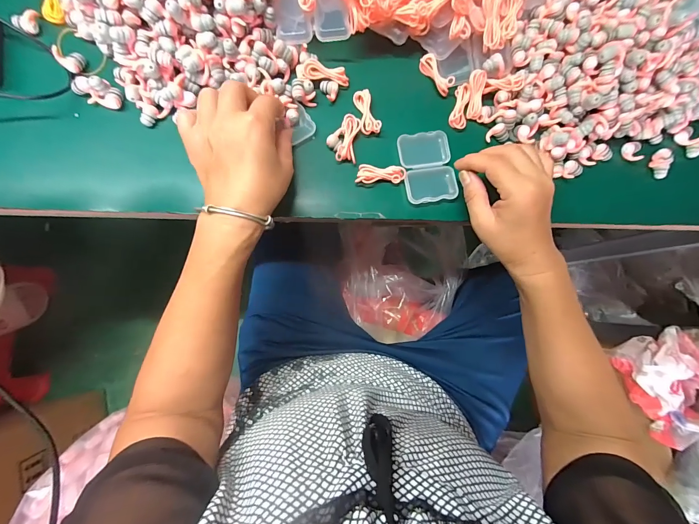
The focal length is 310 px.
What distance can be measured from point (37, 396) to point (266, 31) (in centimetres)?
121.6

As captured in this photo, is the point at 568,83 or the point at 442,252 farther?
the point at 442,252

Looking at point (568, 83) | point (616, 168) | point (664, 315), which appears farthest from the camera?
point (664, 315)

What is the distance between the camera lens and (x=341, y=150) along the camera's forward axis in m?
0.314

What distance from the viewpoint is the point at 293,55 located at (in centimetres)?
31.9

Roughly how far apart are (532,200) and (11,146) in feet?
1.578

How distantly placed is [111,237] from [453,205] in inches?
48.70

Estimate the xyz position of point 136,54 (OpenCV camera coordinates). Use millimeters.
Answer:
(-198, -194, 288)

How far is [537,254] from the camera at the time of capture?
0.277 metres

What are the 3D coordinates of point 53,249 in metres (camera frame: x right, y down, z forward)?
(-0.916, -0.040, 0.955)

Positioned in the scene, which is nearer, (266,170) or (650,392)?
(266,170)

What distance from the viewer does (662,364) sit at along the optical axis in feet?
1.907

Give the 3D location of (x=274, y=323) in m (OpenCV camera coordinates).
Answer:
(-0.106, 0.087, 0.435)

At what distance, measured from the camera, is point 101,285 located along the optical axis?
1.117m

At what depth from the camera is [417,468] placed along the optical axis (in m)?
0.242

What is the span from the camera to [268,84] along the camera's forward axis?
0.999ft

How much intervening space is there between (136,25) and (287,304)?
0.348 meters

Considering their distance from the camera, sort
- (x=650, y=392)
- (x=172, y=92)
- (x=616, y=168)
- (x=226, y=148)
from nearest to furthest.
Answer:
(x=226, y=148) → (x=172, y=92) → (x=616, y=168) → (x=650, y=392)

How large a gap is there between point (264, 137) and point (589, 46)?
1.134ft

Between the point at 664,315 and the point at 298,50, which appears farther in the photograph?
the point at 664,315

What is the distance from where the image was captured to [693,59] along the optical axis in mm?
348

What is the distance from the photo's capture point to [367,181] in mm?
318

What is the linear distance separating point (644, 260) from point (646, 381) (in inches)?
27.78
